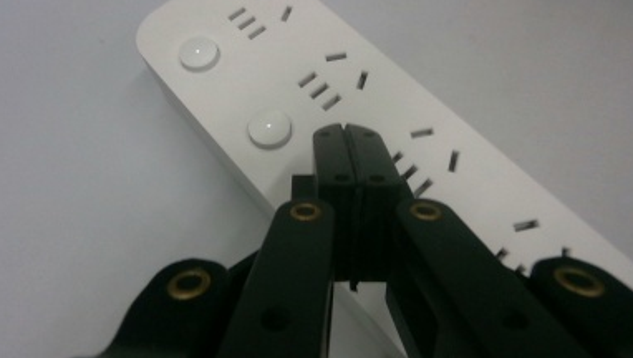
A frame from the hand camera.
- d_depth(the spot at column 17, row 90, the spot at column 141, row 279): 3.1 cm
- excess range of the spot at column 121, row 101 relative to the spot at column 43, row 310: 3.1 cm
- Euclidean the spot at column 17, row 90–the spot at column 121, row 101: 5.2 cm
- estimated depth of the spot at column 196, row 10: 14.3 cm
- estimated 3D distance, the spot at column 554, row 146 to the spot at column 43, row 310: 21.3 cm
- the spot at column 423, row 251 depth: 6.3 cm
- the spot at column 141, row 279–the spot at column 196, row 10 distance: 10.7 cm
